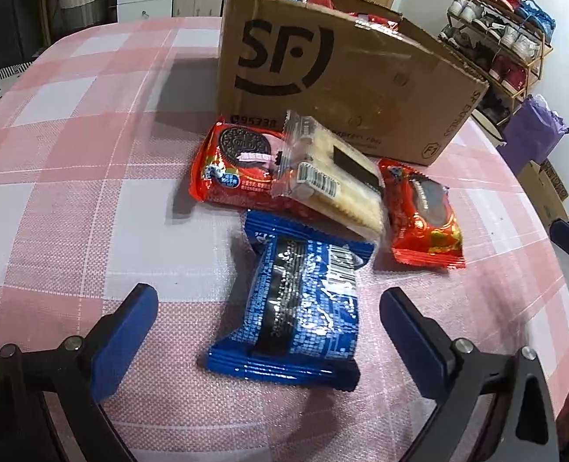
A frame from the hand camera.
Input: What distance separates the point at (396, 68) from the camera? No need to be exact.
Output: 145 mm
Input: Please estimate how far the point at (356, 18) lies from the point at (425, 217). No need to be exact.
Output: 133 mm
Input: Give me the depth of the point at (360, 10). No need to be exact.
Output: 224 mm
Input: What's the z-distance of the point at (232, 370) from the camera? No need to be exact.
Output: 112 mm
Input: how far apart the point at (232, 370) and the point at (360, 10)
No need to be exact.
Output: 354 mm
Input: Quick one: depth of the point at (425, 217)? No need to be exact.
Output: 160 mm
